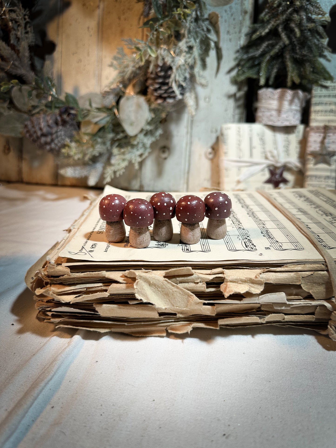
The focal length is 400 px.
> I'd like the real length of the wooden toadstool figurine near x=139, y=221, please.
4.4 centimetres.
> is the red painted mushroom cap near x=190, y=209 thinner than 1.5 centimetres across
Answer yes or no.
No.
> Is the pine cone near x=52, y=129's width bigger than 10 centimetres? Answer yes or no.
No.
